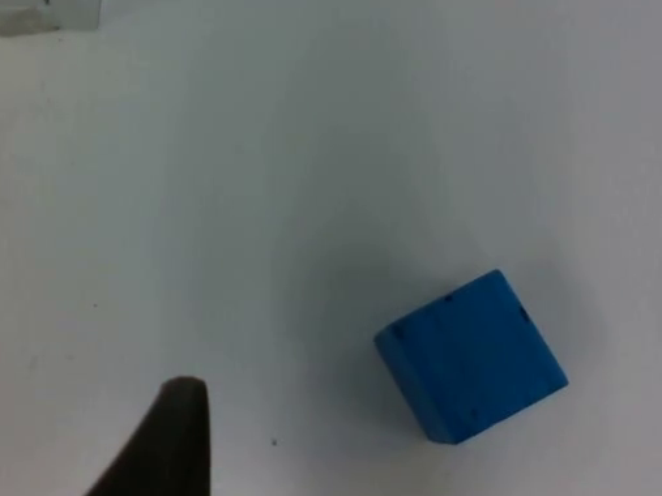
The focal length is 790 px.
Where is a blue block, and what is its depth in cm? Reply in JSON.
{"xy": [472, 358], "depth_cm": 30.2}
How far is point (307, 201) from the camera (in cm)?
37.0
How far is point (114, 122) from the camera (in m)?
0.385
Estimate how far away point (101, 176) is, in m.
0.378
